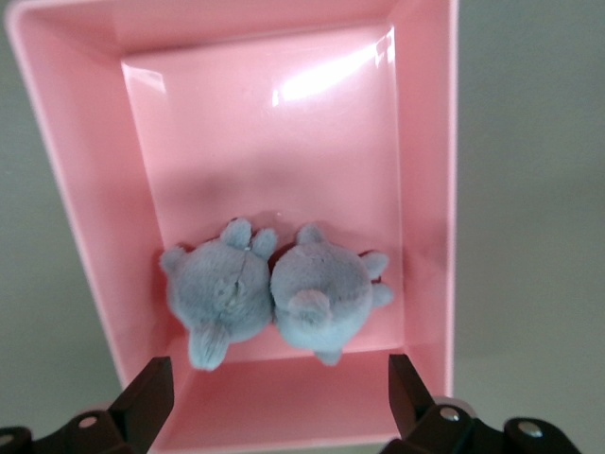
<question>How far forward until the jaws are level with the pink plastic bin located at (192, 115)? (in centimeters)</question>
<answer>About 14.9cm.</answer>
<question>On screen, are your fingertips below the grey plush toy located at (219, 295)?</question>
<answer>Yes.</answer>
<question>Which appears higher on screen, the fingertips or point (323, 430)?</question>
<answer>In the image, the fingertips appear higher than point (323, 430).</answer>
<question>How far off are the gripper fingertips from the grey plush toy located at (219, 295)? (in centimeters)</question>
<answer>Around 12.6cm to the grey plush toy located at (219, 295).</answer>
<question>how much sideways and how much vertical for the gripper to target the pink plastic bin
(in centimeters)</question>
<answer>Shift it 7.9cm left and 13.5cm up.</answer>
